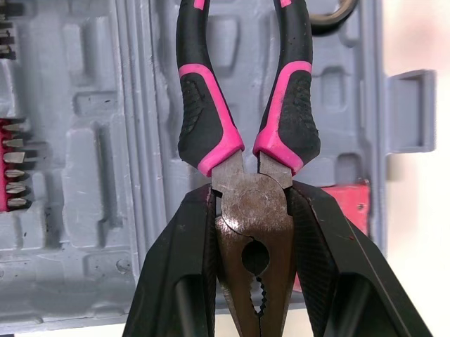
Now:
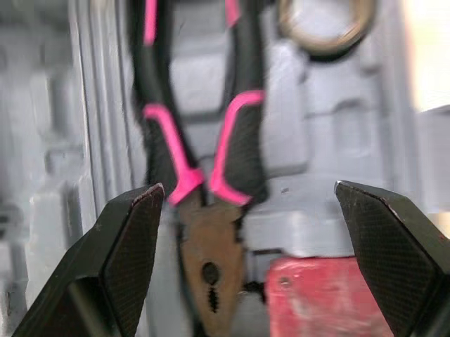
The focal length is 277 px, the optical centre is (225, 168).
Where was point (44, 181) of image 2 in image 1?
[73, 120]
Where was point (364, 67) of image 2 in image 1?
[347, 40]
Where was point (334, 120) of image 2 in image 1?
[321, 82]
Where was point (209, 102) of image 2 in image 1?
[224, 59]
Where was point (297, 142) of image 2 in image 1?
hidden
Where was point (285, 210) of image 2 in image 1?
hidden
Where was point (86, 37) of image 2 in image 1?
out of view
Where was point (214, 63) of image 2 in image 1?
[229, 26]
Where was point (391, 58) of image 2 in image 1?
[368, 35]
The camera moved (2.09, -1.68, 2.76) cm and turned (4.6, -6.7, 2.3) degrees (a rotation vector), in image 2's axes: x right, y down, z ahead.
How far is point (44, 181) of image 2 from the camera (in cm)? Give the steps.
Match in image 1: (73, 120)
Lens distortion: small
Without the rotation = (73, 120) rotated by (-4.6, 6.7, -2.3) degrees = (113, 150)
Shift in x = 113 - 44 = 69 px
Pixels from centre = 113 - 225 = -112 px
Depth = (focal length * move right - pixels from centre * move ahead) / shift = (277 * 2.09 - (-112) * 2.76) / 69 = (578.93 - (-309.12)) / 69 = 888.05 / 69 = 12.9 cm
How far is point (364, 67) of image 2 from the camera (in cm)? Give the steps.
Match in image 1: (347, 40)
Lens distortion: small
Without the rotation = (347, 40) rotated by (-4.6, 6.7, -2.3) degrees = (378, 54)
Shift in x = 378 - 364 = 14 px
Pixels from centre = 378 - 225 = 153 px
Depth = (focal length * move right - pixels from centre * move ahead) / shift = (277 * 2.09 - 153 * 2.76) / 14 = (578.93 - 422.28) / 14 = 156.65 / 14 = 11.2 cm
